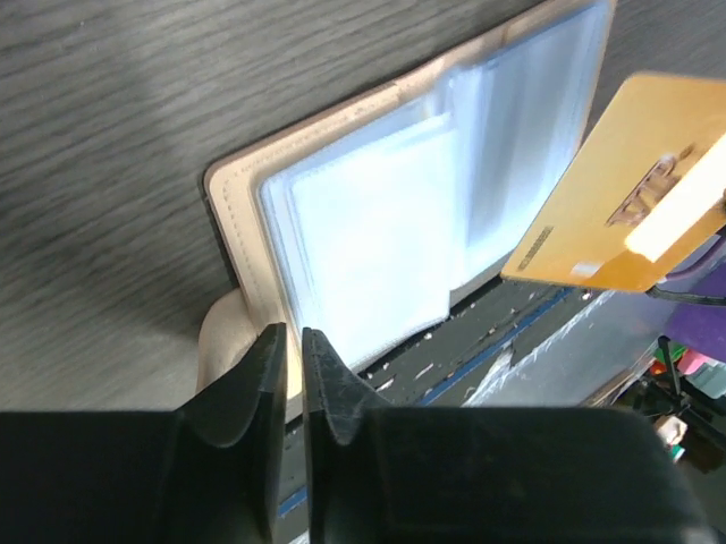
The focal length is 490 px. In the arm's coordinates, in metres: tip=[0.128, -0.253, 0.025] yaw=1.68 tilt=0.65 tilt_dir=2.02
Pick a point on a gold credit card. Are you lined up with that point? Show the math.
Gold credit card: at (683, 144)
Going straight down, the gripper lands at: (277, 320)
Error right in the picture ≈ 0.088 m
Error up in the picture ≈ 0.057 m
Picture right, in the arm's axes = (cos(yaw), sin(yaw)) = (cos(1.68), sin(1.68)) = (-0.109, 0.994)
Picture up, in the arm's axes = (-sin(yaw), cos(yaw)) = (-0.994, -0.109)
Move = error right * picture right + error up * picture up = 0.088 * (-0.109, 0.994) + 0.057 * (-0.994, -0.109) = (-0.066, 0.081) m
New position = tip + move = (0.128, -0.253) + (-0.066, 0.081) = (0.062, -0.172) m
Length of the move = sqrt((-0.066)^2 + 0.081^2) = 0.104 m
Lined up (within 0.02 m)? 0.104 >= 0.02, so no
